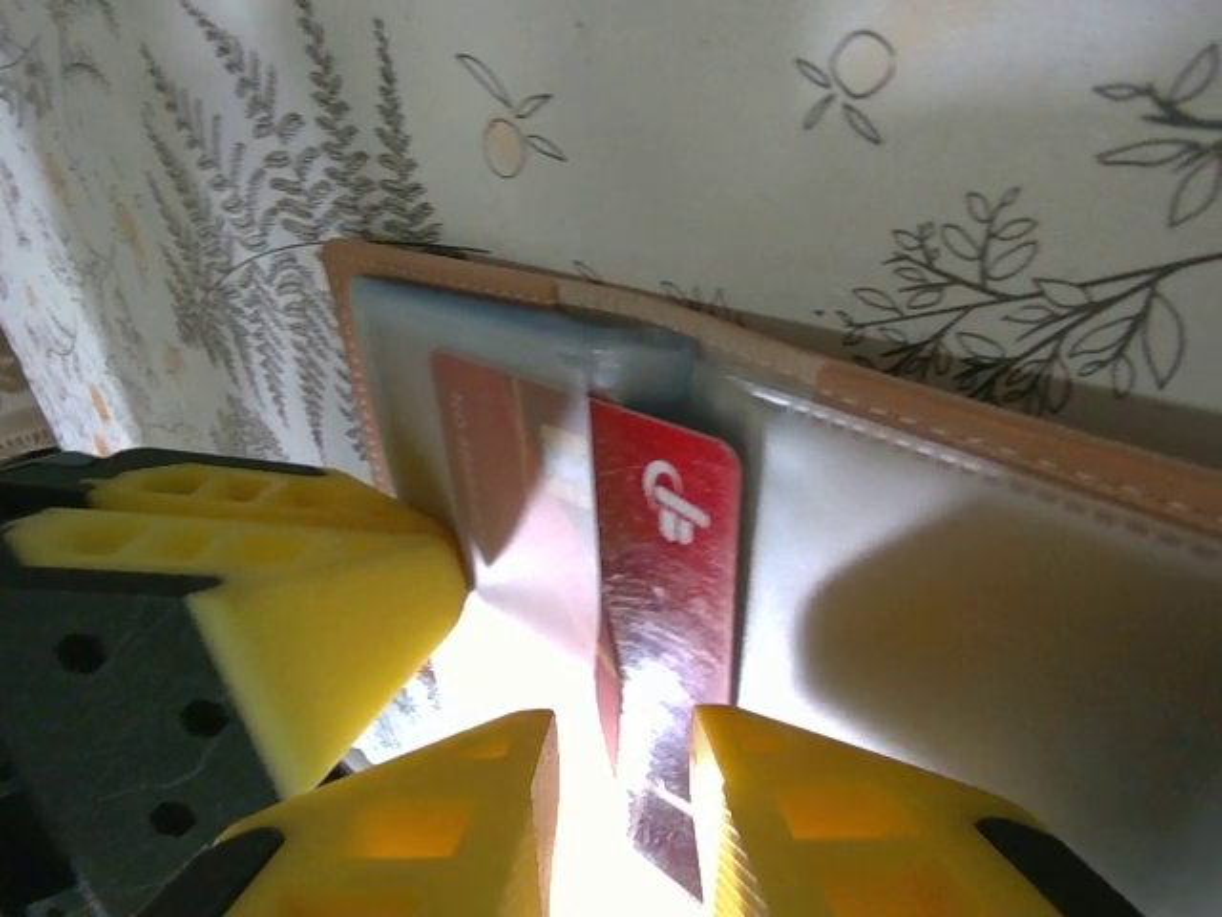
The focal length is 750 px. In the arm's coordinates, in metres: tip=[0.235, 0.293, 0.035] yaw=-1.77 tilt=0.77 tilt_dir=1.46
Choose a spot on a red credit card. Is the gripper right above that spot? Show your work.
Red credit card: at (663, 545)
Spot straight below the gripper: (696, 680)
Gap right in the picture ≈ -0.006 m
Gap up in the picture ≈ 0.020 m
Picture right, in the arm's axes = (cos(yaw), sin(yaw)) = (cos(-1.77), sin(-1.77)) = (-0.198, -0.980)
Picture up, in the arm's axes = (-sin(yaw), cos(yaw)) = (0.980, -0.198)
Move = gap right × picture right + gap up × picture up = -0.006 × (-0.198, -0.980) + 0.020 × (0.980, -0.198) = (0.021, 0.002) m
New position = tip + move = (0.235, 0.293) + (0.021, 0.002) = (0.256, 0.295) m
Distance to move = √(0.021² + 0.002²) = 0.021 m
Lined up (within 0.02 m)? 0.021 ≥ 0.02, so no
